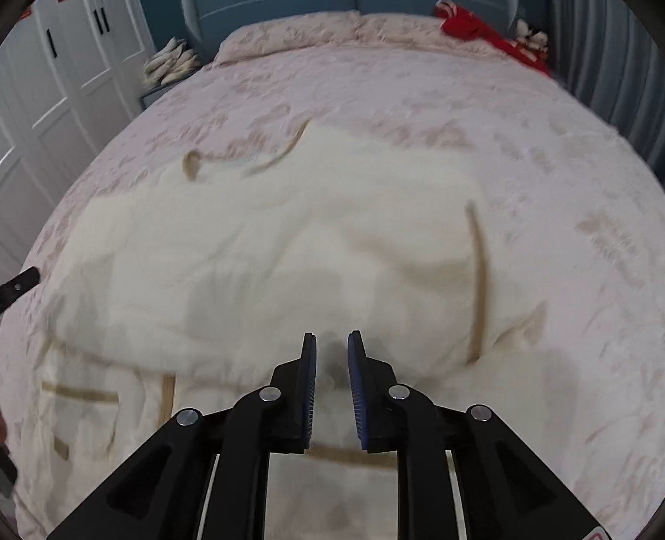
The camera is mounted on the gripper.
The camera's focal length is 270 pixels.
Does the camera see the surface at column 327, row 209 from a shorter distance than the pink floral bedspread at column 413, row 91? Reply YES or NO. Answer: YES
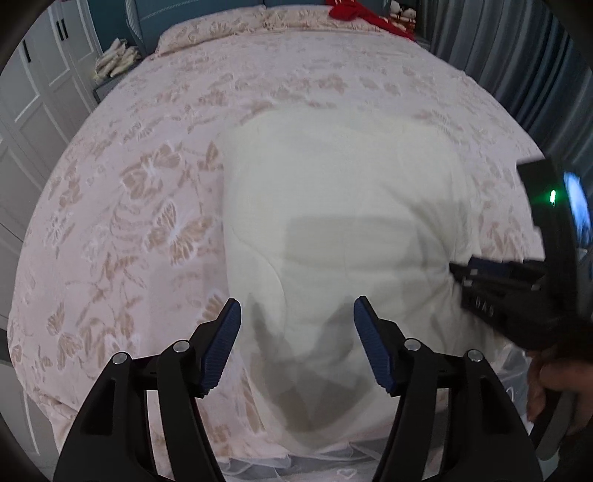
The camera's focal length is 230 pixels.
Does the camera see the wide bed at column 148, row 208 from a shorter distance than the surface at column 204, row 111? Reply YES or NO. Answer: YES
